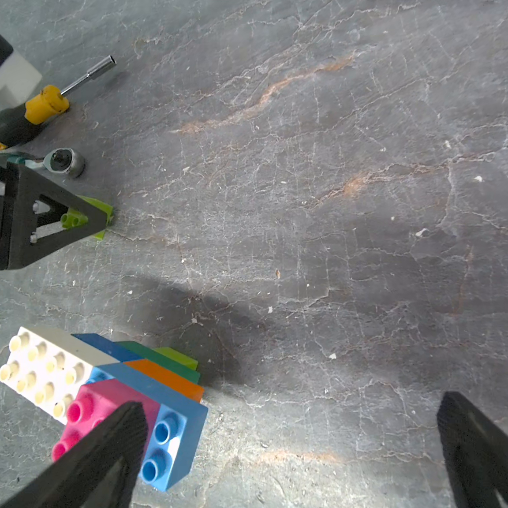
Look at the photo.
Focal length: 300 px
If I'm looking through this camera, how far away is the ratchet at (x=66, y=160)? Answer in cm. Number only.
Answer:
30.5
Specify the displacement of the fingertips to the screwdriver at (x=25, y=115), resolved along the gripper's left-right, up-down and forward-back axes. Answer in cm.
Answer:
29.9 to the left / 7.1 up / 30.2 forward
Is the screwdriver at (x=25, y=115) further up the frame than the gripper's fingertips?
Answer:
yes
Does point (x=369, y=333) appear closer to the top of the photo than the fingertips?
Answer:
yes
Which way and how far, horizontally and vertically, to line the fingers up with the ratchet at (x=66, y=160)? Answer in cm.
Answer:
22.8 to the left / 3.3 up
